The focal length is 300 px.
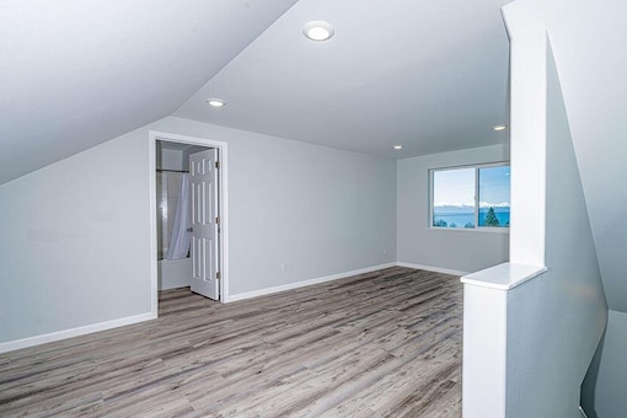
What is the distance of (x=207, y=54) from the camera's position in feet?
5.86

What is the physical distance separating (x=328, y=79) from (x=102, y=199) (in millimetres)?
2616

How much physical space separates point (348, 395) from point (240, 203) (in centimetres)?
291

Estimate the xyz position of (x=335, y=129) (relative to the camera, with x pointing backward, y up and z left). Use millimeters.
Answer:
(-4124, 1052, -308)

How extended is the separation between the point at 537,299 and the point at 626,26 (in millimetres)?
1338

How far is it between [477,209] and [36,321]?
611 cm

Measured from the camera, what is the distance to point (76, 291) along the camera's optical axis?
3.10 meters

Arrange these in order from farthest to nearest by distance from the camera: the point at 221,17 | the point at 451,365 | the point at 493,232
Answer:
the point at 493,232
the point at 451,365
the point at 221,17

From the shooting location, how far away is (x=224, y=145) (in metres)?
4.13

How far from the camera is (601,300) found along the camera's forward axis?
2942 mm

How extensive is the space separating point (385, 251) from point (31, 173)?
539 centimetres

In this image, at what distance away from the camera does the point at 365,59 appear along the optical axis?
2.18 metres

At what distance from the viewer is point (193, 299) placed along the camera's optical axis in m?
4.30

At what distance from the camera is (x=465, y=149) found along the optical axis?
17.4ft

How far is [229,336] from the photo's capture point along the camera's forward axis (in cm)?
300

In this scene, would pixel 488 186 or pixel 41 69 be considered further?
pixel 488 186

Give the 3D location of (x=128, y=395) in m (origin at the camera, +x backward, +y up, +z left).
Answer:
(-2.08, -1.29, 1.27)

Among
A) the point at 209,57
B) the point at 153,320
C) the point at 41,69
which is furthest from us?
the point at 153,320

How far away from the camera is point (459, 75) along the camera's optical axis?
2415 millimetres

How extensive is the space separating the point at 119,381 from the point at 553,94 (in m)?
3.40

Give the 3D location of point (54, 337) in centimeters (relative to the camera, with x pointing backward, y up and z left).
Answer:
(-297, -124, 247)

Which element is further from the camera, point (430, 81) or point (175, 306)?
point (175, 306)
